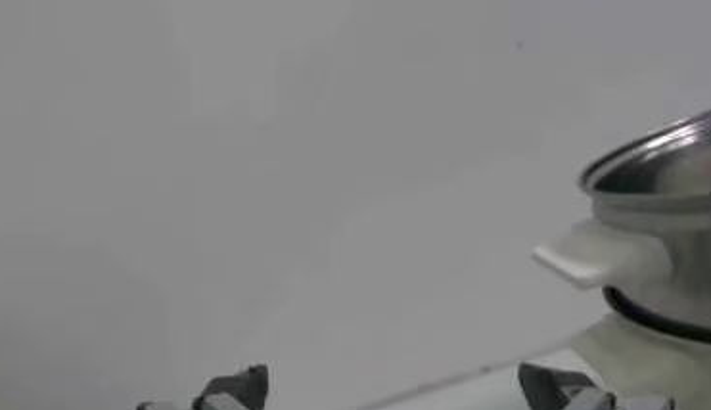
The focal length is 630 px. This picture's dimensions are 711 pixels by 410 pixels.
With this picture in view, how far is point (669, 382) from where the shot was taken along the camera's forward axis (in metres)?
0.305

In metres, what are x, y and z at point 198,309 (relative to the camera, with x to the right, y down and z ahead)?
(-0.169, 0.112, 0.676)

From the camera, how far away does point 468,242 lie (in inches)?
26.36

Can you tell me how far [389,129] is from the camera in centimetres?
65.1

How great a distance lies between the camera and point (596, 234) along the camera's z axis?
0.334m

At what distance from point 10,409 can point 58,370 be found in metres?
0.073

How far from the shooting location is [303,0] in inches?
24.87

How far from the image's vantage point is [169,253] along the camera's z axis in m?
0.666

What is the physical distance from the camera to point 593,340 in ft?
1.192

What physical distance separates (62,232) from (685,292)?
592 millimetres

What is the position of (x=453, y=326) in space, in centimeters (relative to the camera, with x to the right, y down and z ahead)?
(10.7, 13.3, 68.2)

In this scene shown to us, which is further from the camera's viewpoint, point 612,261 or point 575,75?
point 575,75

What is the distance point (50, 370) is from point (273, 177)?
0.327 m

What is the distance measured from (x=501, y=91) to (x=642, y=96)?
0.148 metres

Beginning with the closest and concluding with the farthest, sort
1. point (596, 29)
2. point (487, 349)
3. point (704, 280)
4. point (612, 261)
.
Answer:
point (704, 280) < point (612, 261) < point (596, 29) < point (487, 349)

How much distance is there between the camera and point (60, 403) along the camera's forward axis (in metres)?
0.690

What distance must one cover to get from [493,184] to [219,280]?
307mm

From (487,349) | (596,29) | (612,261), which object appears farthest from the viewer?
(487,349)

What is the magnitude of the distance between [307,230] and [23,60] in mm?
331

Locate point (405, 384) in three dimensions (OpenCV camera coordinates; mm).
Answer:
(55, 198, 690)

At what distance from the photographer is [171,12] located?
2.069 ft

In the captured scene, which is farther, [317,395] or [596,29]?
[317,395]

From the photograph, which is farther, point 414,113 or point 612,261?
point 414,113
